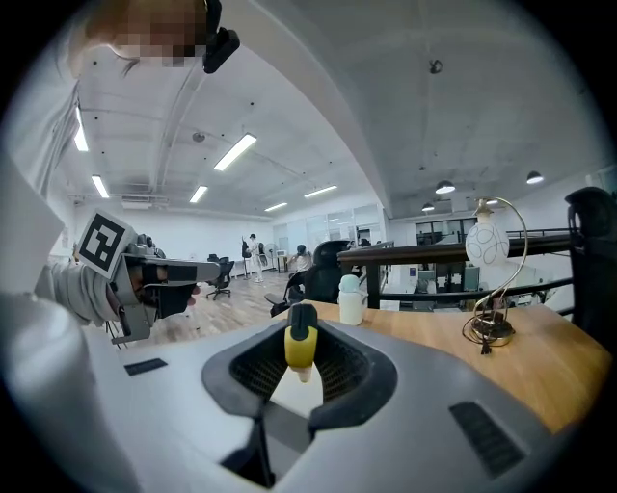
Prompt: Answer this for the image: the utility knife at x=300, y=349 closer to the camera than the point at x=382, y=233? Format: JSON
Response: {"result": true}

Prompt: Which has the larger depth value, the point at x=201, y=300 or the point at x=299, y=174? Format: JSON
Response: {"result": "point at x=299, y=174"}

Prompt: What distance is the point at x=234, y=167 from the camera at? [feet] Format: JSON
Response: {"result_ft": 11.2}

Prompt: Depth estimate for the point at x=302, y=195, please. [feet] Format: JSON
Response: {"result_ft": 18.3}

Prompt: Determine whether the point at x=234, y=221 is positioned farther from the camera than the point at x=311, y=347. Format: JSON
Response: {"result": true}

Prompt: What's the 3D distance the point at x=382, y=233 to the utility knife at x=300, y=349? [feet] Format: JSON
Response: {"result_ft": 16.2}

